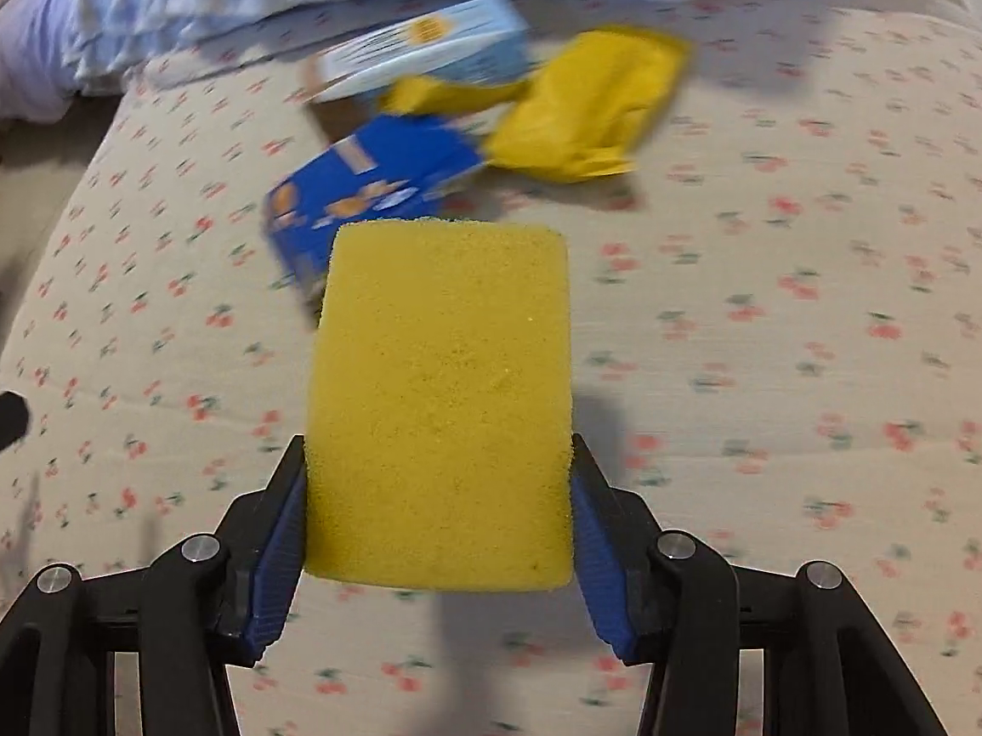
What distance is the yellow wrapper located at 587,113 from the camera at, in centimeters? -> It's roughly 22.0 centimeters from the lens.
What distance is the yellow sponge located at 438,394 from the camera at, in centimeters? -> It's roughly 11.2 centimeters from the lens.
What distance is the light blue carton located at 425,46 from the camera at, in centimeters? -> It's roughly 24.3 centimeters from the lens.
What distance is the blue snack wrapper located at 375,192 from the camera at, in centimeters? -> It's roughly 21.9 centimeters from the lens.
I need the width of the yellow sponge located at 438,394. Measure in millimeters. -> 58 millimeters
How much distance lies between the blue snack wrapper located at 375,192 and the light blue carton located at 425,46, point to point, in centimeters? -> Close to 9.0 centimeters.
